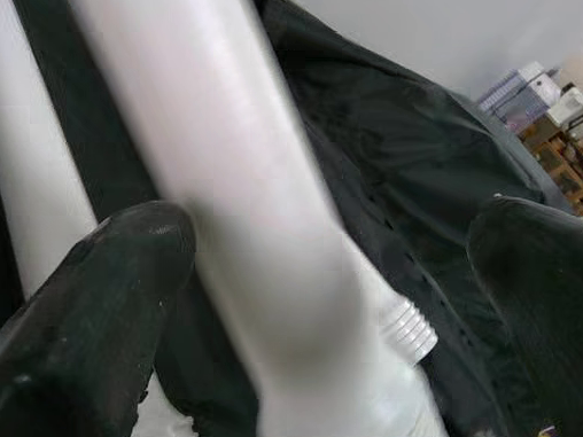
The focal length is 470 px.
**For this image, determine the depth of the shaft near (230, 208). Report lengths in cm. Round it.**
approx. 10 centimeters

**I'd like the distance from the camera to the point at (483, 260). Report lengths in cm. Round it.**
approx. 10 centimeters

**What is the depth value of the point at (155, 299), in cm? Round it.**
approx. 8 centimeters

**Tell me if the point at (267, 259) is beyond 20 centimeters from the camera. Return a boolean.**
false

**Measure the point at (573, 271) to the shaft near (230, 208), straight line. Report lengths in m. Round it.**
approx. 0.06 meters

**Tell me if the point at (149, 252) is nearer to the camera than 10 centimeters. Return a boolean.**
true

